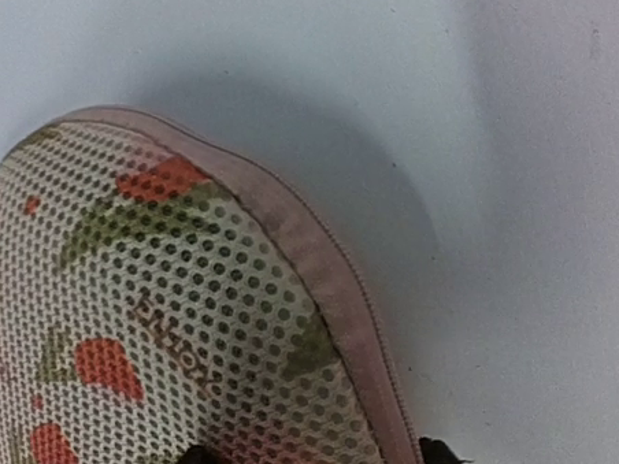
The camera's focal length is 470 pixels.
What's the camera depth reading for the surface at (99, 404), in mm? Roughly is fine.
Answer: That's 95 mm.
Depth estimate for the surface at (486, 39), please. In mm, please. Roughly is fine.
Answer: It's roughly 105 mm from the lens.
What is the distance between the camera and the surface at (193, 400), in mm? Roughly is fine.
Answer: Its depth is about 84 mm.
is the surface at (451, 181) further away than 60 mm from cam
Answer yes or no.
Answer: Yes
